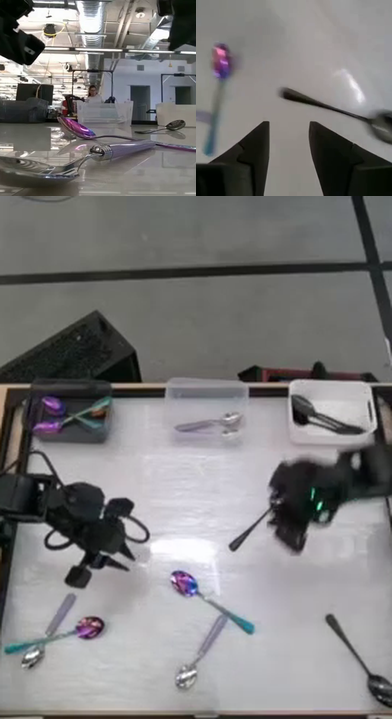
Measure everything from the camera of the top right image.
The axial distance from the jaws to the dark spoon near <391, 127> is 10 cm.
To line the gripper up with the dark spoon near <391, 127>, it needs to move 14 cm to the right.
